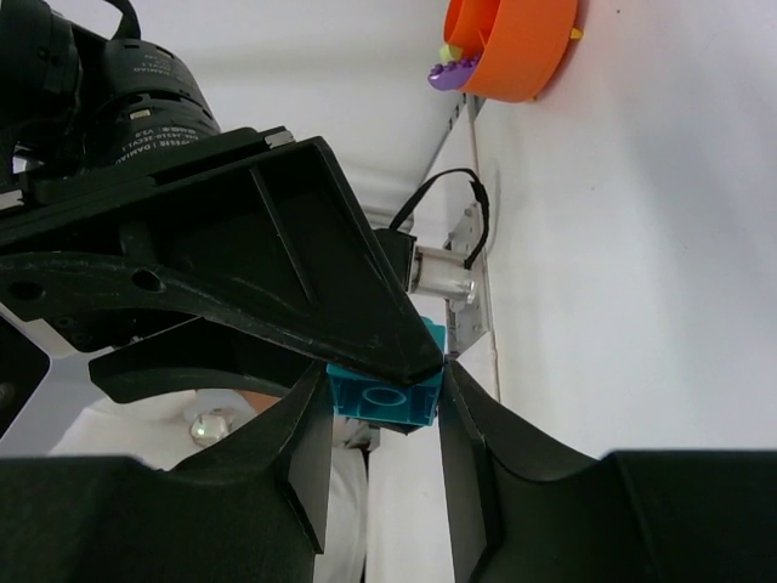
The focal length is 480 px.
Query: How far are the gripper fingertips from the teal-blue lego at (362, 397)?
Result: 13 mm
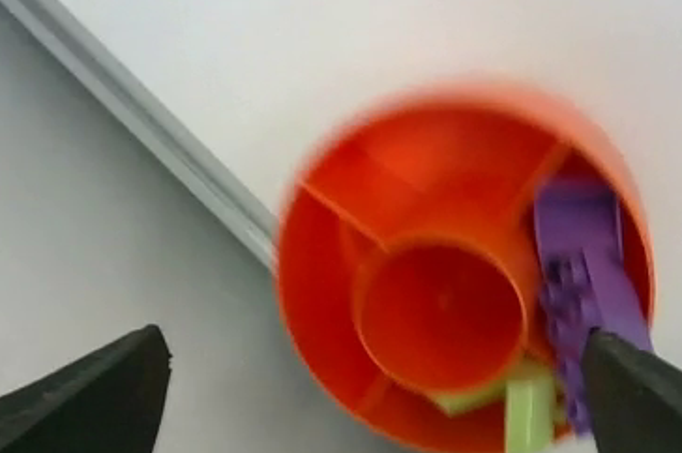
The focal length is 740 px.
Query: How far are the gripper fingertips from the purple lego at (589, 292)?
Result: 141 mm
